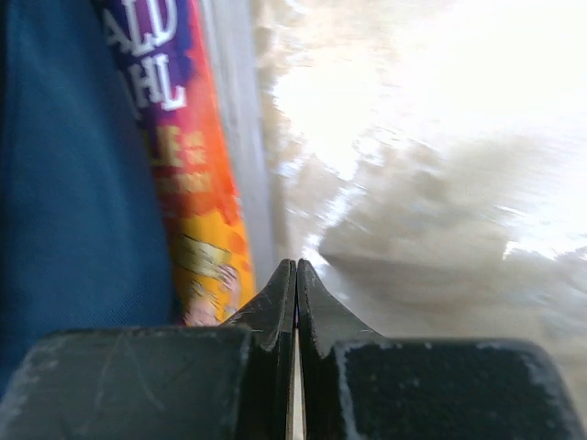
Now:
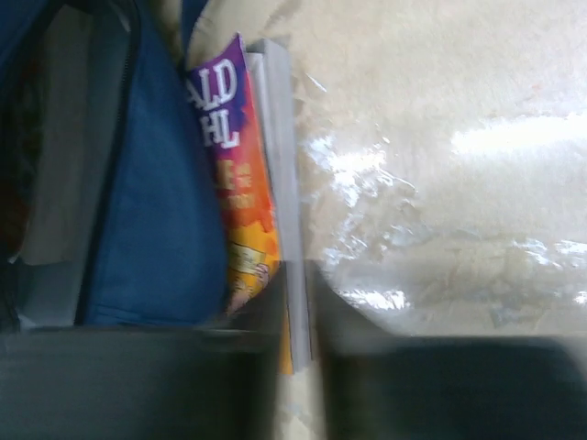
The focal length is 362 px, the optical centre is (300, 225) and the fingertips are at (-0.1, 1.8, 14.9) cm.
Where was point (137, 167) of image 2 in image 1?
[30, 141]
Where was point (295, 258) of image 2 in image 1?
[267, 250]
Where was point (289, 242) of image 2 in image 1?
[257, 233]
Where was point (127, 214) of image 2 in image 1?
[22, 210]
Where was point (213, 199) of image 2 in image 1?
[147, 178]
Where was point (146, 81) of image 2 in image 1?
[33, 7]
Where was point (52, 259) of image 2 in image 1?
out of view
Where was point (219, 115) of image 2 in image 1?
[155, 63]
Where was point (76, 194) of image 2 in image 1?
out of view
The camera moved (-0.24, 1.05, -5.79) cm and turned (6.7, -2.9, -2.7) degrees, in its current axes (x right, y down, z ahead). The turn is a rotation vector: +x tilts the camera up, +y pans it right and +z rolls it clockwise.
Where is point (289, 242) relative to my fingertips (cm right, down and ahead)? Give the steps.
Same point in image 1: (257, 233)
Lens distortion: small
Without the rotation = (257, 233) rotated by (-6.7, 2.9, 2.7) degrees = (274, 274)
Parallax in y = 274 - 242 = 32 px
Pixels from centre = 274 - 225 = 49 px
Depth = (focal length * move down - pixels from centre * move ahead) / parallax = (362 * 1.05 - 49 * (-5.79)) / 32 = (380.1 - (-283.71)) / 32 = 663.81 / 32 = 20.7 cm
Right of the camera = (x - centre x) * depth / focal length = (289 - 300) * 20.7 / 362 = -0.6 cm
Down from the camera = (y - centre y) * depth / focal length = (242 - 225) * 20.7 / 362 = 1.0 cm
Offset = (right, down, depth) - fingertips = (-0.6, 1.0, 20.7) - (-0.1, 1.8, 14.9) = (-0.5, -0.8, 5.8) cm
Between the fingers? no
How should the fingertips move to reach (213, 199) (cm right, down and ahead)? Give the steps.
Same point in image 1: (147, 178)
Lens distortion: small
Without the rotation = (147, 178) rotated by (-6.7, 2.9, 2.7) degrees = (171, 215)
Parallax in x = 171 - 213 = -42 px
Pixels from centre = 171 - 300 = -129 px
Depth = (focal length * move right - pixels from centre * move ahead) / parallax = (362 * (-0.24) - (-129) * (-5.79)) / (-42) = (-86.88 - 746.91) / (-42) = -833.79 / (-42) = 19.9 cm
Right of the camera = (x - centre x) * depth / focal length = (213 - 300) * 19.9 / 362 = -4.8 cm
Down from the camera = (y - centre y) * depth / focal length = (199 - 225) * 19.9 / 362 = -1.4 cm
Offset = (right, down, depth) - fingertips = (-4.8, -1.4, 19.9) - (-0.1, 1.8, 14.9) = (-4.7, -3.2, 5.0) cm
Between the fingers? no
